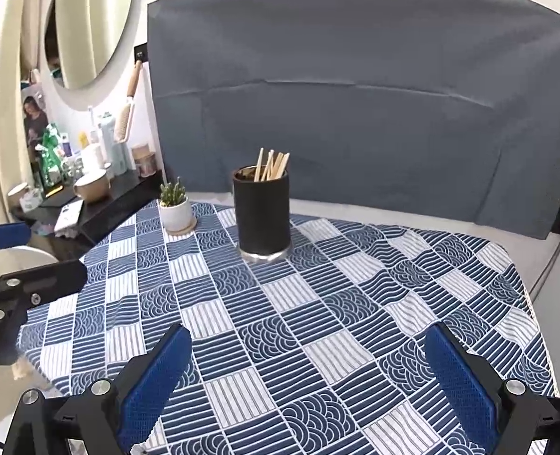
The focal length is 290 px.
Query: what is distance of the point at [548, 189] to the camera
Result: Estimated at 499 millimeters.
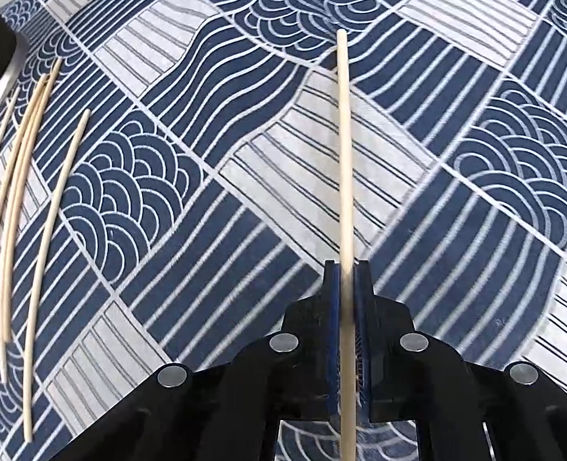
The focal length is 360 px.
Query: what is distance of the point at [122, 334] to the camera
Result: Estimated at 148 millimeters.
